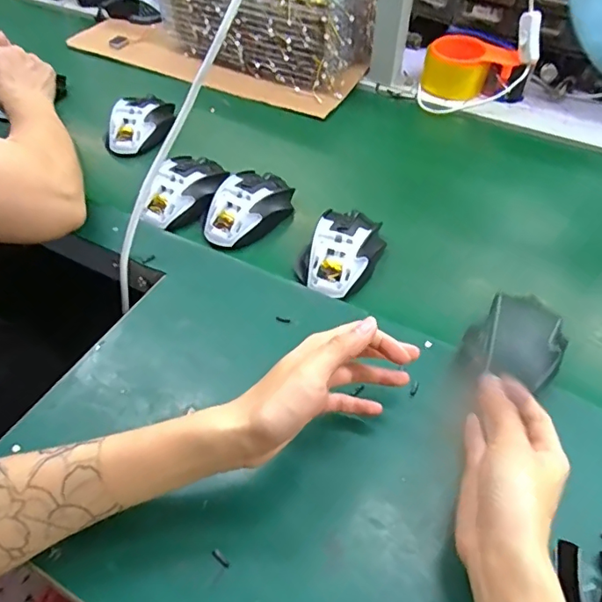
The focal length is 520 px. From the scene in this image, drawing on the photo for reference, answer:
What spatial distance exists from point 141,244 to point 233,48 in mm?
408

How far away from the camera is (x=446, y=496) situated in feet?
1.176

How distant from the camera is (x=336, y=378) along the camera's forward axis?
15.14 inches

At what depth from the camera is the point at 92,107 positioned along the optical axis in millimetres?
848

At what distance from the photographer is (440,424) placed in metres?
0.397

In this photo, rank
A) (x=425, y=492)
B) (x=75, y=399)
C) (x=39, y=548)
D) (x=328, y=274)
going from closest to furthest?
(x=39, y=548) → (x=425, y=492) → (x=75, y=399) → (x=328, y=274)

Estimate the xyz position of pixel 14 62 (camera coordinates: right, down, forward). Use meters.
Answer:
(-0.341, -0.283, 0.614)

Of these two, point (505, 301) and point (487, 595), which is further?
point (505, 301)

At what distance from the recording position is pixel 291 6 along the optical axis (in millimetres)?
676

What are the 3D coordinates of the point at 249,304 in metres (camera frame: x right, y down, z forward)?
(-0.049, 0.003, 0.488)

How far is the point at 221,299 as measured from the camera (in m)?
0.497

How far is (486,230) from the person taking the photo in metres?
0.719

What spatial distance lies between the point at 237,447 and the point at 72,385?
190 millimetres

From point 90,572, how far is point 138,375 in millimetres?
159

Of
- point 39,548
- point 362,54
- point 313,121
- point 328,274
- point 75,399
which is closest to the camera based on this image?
point 39,548

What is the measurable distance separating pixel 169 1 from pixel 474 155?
50.8 centimetres

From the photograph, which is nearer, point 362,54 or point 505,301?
point 505,301

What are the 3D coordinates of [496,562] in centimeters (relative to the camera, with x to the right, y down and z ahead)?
(10.8, 14.4, 28.4)

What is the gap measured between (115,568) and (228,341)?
20.2 centimetres

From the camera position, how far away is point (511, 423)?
321mm

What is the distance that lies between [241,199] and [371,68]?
35.9 centimetres

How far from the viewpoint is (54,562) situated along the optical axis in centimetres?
33.6

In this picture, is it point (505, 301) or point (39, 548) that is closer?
point (39, 548)
